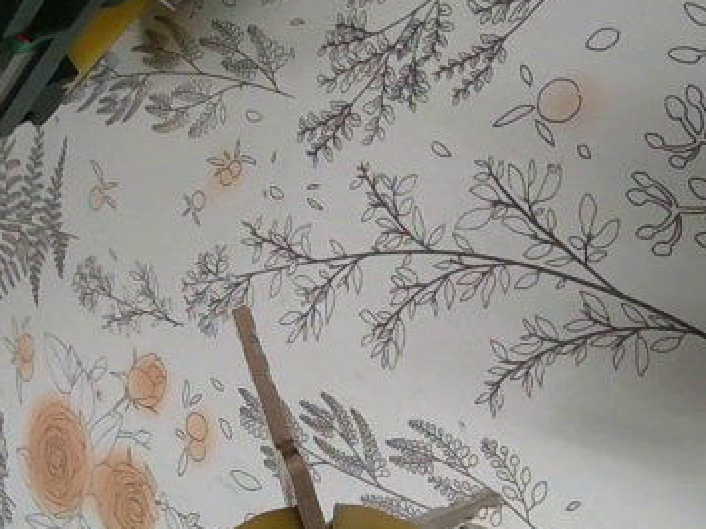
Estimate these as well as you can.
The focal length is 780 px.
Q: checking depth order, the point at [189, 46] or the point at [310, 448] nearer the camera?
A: point at [310, 448]
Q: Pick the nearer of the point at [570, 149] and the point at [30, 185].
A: point at [570, 149]
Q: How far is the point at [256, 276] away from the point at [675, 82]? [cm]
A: 11.0
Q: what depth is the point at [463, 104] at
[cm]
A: 16.9
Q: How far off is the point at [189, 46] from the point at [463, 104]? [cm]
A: 9.8
